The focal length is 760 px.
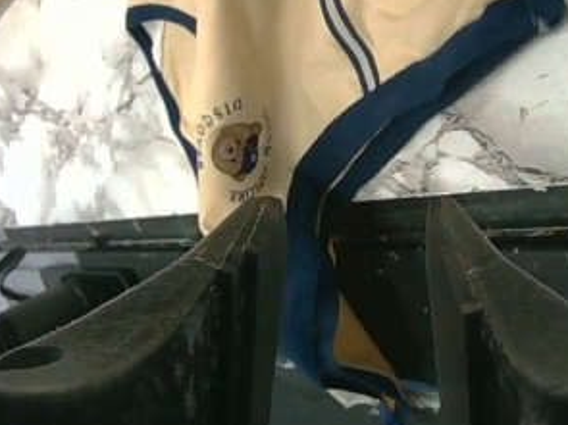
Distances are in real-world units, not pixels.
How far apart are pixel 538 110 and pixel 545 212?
3.4 cm

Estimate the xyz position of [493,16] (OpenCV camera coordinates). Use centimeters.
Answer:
(5.7, -5.4, 19.8)

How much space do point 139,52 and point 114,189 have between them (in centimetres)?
12.9

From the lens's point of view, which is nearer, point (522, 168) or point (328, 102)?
point (522, 168)

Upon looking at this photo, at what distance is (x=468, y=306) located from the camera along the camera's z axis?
0.090 metres

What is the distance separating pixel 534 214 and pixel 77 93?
0.335 m

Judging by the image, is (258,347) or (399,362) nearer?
(258,347)

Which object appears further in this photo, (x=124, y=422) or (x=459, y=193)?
(x=459, y=193)

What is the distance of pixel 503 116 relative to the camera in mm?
222

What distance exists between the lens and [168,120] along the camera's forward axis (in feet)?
1.303

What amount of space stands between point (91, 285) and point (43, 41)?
0.631ft

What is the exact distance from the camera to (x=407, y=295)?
302 millimetres

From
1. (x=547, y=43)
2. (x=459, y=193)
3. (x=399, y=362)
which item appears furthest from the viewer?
(x=399, y=362)

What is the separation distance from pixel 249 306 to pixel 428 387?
0.216m

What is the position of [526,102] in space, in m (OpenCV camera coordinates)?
(0.071, -0.032, 0.213)

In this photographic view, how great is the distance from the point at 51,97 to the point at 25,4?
64 mm

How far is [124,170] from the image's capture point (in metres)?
0.477

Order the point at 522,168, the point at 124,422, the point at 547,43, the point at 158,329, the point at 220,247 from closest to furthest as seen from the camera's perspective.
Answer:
1. the point at 124,422
2. the point at 158,329
3. the point at 220,247
4. the point at 547,43
5. the point at 522,168

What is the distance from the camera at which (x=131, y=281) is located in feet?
1.789

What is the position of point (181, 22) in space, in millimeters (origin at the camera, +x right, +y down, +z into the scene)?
(-46, -87, 346)

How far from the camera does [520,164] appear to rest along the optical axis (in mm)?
225

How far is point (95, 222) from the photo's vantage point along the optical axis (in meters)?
0.560

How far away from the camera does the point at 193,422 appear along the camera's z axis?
0.290 feet
